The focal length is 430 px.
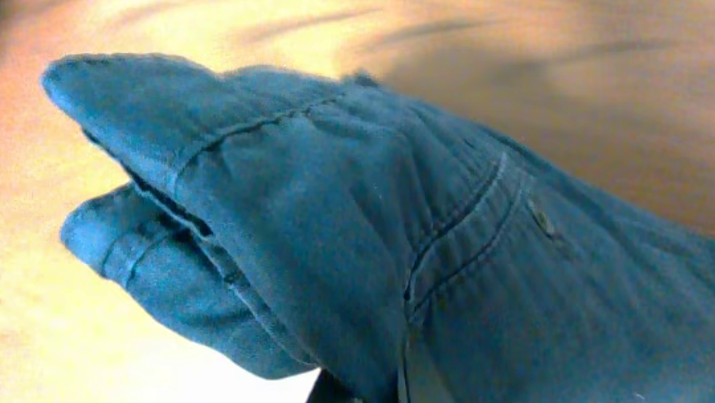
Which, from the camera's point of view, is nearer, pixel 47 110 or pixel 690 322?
pixel 690 322

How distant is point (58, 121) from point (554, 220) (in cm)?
38.2

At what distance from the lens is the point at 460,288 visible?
23.4 centimetres

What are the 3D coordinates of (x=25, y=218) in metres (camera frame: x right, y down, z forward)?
(-0.258, 0.013, 0.345)

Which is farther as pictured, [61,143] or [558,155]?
[61,143]

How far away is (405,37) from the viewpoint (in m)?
0.313

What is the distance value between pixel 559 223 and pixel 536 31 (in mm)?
139

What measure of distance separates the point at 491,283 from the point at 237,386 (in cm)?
18.2

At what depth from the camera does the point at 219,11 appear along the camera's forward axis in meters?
0.346

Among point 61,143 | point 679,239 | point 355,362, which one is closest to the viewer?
point 355,362

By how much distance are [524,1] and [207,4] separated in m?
0.245

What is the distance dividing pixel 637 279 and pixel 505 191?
0.094 meters

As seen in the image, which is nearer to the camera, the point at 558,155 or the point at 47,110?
the point at 558,155

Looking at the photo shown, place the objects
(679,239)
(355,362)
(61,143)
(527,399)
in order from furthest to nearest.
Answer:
(61,143) → (679,239) → (527,399) → (355,362)

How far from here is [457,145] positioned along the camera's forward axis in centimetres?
26.7

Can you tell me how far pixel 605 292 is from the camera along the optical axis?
0.804 feet

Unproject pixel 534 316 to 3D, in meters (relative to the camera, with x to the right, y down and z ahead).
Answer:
(0.100, 0.065, 0.237)

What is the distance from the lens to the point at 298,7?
33.3 centimetres

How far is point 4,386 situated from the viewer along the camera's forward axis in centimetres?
32.2

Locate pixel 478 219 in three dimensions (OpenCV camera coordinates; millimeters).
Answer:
(71, 10, 247)

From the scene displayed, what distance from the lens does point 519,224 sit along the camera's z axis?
0.253 m

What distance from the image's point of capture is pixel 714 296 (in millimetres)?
242

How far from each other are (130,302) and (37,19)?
0.261 m
